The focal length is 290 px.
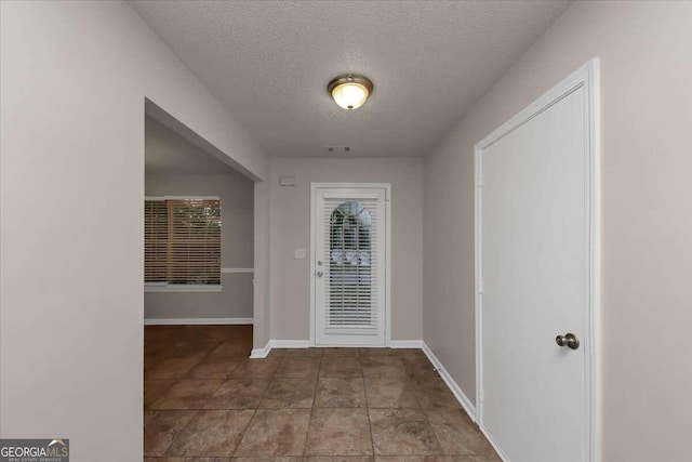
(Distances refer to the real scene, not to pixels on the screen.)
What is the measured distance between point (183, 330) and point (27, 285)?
13.8ft

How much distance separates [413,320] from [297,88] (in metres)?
3.05

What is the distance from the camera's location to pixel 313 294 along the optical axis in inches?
147

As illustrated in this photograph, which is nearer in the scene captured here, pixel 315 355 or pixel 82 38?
pixel 82 38

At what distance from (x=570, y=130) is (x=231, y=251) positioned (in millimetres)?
4627

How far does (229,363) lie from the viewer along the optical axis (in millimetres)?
3305

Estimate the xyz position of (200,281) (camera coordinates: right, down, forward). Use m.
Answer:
(-2.42, 0.85, 4.83)

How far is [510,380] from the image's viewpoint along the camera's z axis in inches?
68.1

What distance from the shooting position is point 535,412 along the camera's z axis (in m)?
1.51

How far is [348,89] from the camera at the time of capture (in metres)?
1.83

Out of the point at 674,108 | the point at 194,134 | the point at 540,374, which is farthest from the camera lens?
the point at 194,134

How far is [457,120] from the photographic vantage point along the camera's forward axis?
2502mm

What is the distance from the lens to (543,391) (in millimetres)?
1446

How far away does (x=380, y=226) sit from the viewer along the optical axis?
3.77 meters

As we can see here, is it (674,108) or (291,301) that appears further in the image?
(291,301)

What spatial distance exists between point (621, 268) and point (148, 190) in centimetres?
559

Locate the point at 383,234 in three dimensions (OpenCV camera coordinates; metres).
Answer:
(0.49, 0.04, 3.77)

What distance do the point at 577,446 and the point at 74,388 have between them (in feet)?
6.54

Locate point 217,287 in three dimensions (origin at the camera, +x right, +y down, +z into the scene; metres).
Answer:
(-2.11, 0.93, 4.79)

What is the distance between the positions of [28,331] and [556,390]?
2.05 m

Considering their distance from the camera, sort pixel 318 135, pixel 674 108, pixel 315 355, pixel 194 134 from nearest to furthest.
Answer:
pixel 674 108 → pixel 194 134 → pixel 318 135 → pixel 315 355

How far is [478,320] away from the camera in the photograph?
6.98 feet

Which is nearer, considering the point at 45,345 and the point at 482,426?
the point at 45,345
